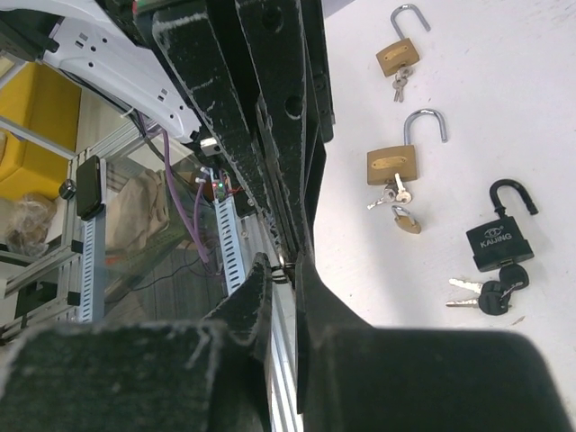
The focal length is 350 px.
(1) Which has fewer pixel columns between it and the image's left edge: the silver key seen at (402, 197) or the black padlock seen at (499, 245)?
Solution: The silver key
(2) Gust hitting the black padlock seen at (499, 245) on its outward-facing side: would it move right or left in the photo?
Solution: Left
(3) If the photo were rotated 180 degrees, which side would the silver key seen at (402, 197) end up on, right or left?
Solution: Left
